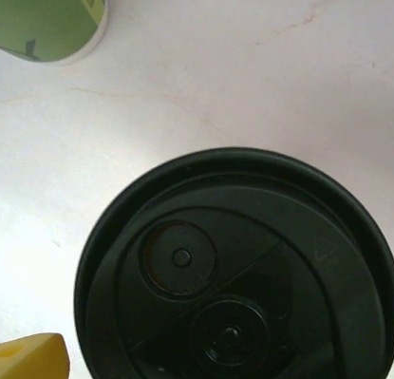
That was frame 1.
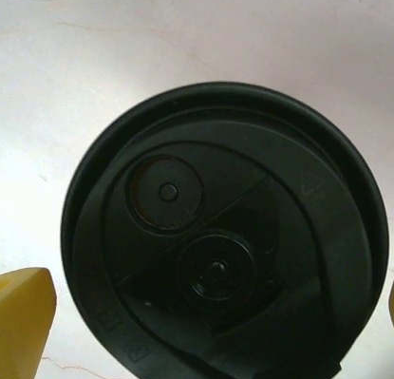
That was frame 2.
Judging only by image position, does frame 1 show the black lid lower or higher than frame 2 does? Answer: lower
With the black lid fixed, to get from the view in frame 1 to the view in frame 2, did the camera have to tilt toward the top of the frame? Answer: no
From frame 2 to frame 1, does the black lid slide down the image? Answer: yes
